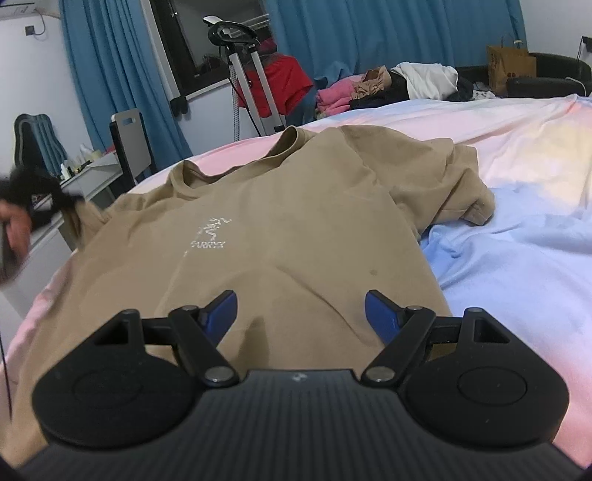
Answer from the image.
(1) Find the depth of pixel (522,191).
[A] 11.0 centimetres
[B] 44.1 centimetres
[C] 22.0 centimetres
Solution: [C] 22.0 centimetres
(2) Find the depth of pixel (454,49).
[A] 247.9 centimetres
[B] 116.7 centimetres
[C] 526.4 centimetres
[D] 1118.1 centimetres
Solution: [B] 116.7 centimetres
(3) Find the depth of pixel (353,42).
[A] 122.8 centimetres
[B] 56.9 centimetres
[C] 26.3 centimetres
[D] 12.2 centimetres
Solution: [A] 122.8 centimetres
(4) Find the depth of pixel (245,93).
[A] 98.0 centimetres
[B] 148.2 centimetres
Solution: [A] 98.0 centimetres
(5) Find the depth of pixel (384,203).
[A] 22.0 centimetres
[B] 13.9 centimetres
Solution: [A] 22.0 centimetres
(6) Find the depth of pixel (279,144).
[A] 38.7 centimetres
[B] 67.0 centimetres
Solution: [A] 38.7 centimetres
